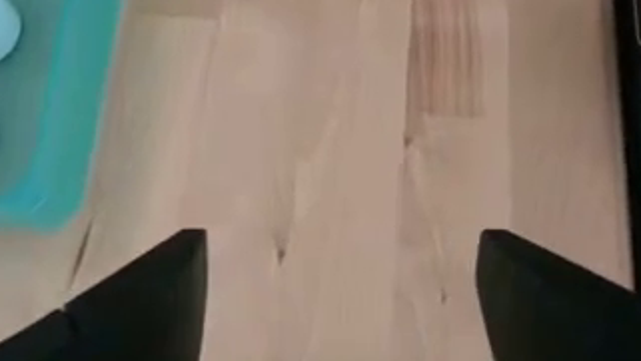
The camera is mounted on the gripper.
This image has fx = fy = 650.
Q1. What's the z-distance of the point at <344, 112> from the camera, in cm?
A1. The depth is 30.9 cm.

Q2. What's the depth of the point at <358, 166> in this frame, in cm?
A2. That's 30.1 cm.

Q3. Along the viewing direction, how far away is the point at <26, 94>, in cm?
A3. Its depth is about 31.0 cm.

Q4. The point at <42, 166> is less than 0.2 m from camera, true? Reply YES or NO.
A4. NO.

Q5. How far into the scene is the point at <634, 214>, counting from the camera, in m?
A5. Close to 0.296 m.

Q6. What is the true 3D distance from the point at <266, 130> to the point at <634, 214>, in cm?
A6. The distance is about 16.8 cm.

